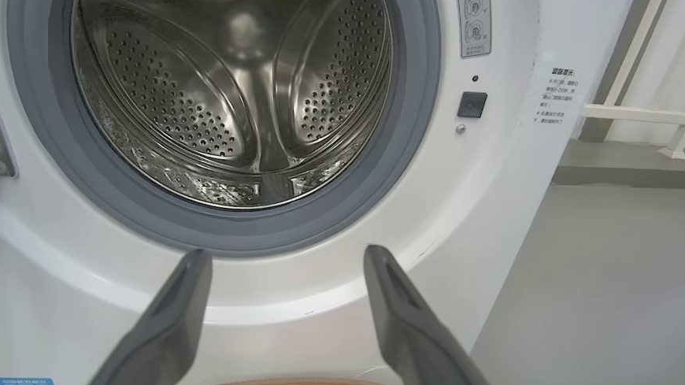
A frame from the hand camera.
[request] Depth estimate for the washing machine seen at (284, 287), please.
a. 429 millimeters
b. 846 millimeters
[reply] a.
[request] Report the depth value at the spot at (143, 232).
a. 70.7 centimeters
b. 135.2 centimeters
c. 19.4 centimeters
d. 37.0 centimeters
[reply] d.
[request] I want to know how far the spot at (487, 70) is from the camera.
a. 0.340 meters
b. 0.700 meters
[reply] a.
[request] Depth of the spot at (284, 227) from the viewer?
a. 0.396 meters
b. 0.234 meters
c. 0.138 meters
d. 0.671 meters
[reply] a.
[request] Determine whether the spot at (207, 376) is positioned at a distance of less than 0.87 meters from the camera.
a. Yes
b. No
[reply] a.
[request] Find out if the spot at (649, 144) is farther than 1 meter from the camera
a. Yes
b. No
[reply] a.
